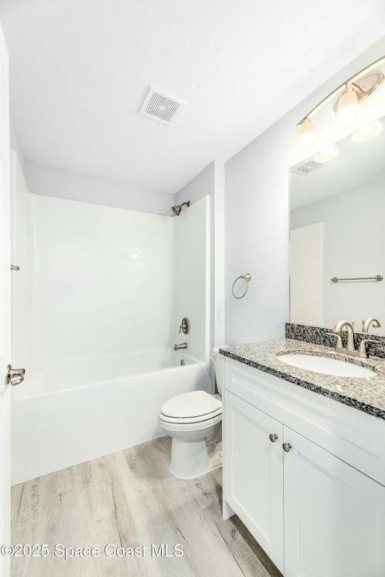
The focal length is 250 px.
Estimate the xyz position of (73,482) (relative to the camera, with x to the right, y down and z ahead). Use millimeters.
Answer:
(-752, 1220, 1585)

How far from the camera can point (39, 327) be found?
7.69 feet

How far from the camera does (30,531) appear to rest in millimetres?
1248

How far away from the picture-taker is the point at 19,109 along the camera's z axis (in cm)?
165

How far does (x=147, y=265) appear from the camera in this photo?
2887 mm

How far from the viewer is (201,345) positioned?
238 centimetres

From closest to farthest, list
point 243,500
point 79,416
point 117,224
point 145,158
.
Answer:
1. point 243,500
2. point 79,416
3. point 145,158
4. point 117,224

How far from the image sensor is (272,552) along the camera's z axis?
3.20 feet

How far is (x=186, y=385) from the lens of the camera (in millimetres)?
2189

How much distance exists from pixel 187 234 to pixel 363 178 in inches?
67.6

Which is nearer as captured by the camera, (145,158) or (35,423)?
(35,423)

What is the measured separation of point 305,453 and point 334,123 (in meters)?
1.58

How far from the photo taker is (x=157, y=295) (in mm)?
2947

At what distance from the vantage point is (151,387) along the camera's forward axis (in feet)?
6.63

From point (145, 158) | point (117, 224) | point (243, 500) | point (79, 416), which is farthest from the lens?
point (117, 224)

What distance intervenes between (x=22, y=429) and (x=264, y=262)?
6.45 ft

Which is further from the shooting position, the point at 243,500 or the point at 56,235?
the point at 56,235

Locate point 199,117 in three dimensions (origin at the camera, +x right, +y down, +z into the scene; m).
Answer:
(0.05, -1.17, 1.72)

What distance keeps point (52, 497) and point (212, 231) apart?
7.14 ft

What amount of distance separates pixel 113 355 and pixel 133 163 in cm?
193

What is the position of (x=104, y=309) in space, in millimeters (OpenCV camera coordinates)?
(-929, 223, 2670)

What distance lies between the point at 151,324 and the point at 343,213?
2.20m

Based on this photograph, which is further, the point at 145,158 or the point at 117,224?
the point at 117,224
